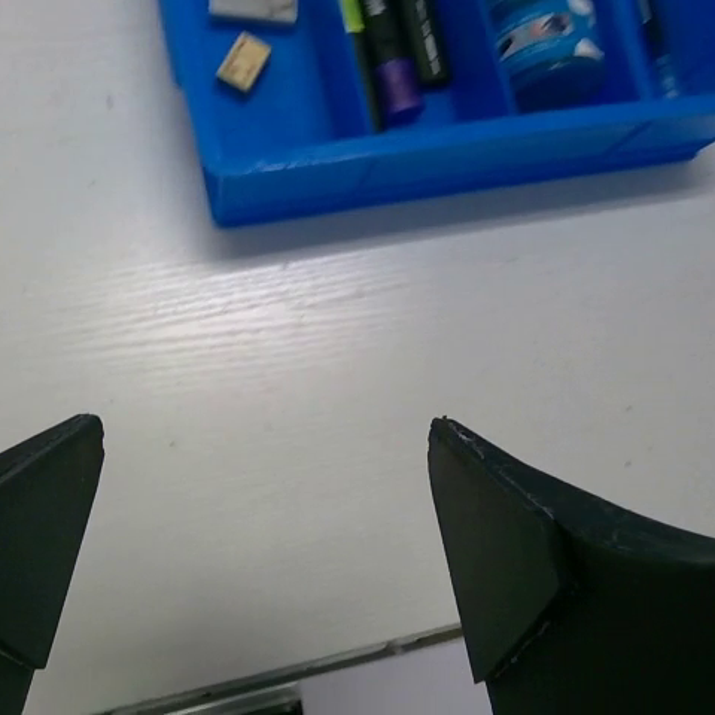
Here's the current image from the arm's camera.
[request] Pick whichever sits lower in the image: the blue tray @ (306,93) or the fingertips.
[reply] the fingertips
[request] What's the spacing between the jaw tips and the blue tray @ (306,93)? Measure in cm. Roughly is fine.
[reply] 29 cm
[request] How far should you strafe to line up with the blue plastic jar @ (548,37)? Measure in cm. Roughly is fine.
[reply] 15 cm to the right
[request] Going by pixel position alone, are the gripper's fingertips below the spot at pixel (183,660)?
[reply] no
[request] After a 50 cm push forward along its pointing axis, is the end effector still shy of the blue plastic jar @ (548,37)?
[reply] no
